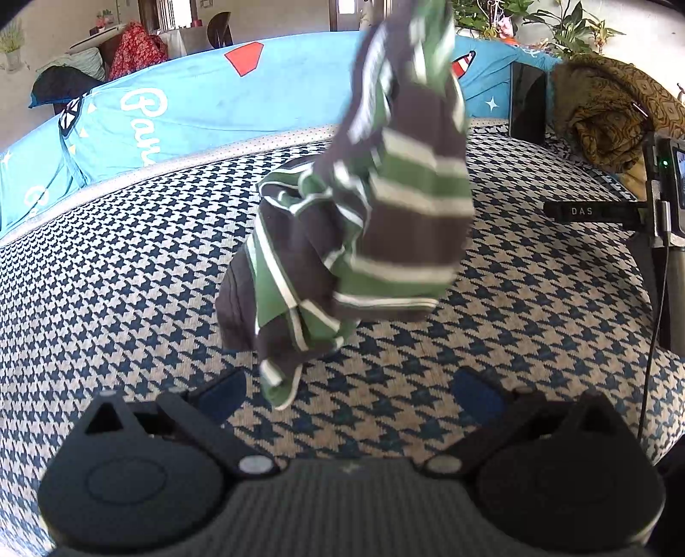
**Question:** Determine whether the point at (165, 94) is positioned at a distance of less than 24 centimeters from the camera. (yes/no)
**Answer:** No.

**Question:** Quick one: depth of the point at (151, 93) in centimeters?
**Answer:** 36.2

**Question:** Where along the depth axis is the point at (162, 520), counting from the camera in centimeters?
**Answer:** 3.7

**Question:** Please tell me the depth of the point at (171, 106) as seen from the camera. (in centimeters)
**Answer:** 38.5

**Question:** Find out if the point at (289, 101) is farther than 100 centimeters from the camera
(yes/no)
**Answer:** No.

